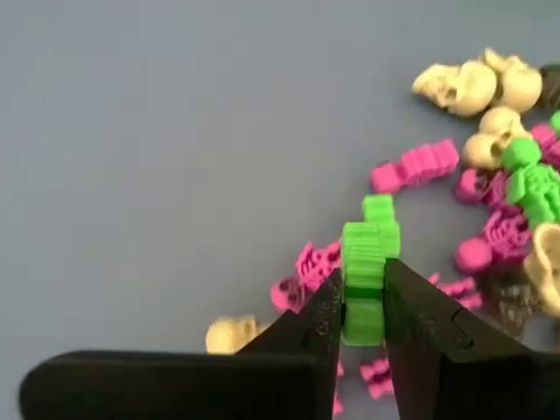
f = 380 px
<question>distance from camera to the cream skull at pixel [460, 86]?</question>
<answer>16 cm</answer>
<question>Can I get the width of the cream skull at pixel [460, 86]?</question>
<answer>3 cm</answer>
